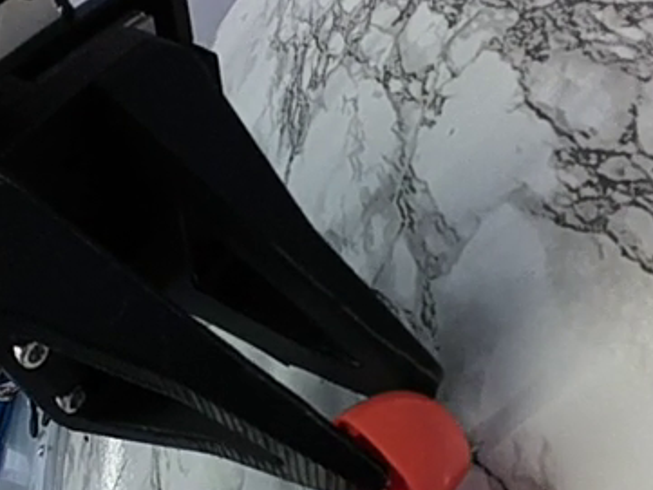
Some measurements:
Question: In this picture, how far from the camera is pixel <161, 429>?
Answer: About 4.5 in.

Question: In this picture, how far from the camera is pixel <388, 183>?
Answer: About 7.5 in.

Question: In this picture, how far from the camera is pixel <268, 113>?
Answer: About 12.5 in.

Question: In this picture, how far from the camera is pixel <462, 160>?
Answer: About 6.4 in.

Question: In this picture, how far from the camera is pixel <400, 266>?
Answer: About 6.6 in.

Question: In this picture, how far from the camera is pixel <610, 194>?
Answer: About 4.6 in.

Question: depth from camera for pixel <404, 396>
Answer: About 3.7 in.

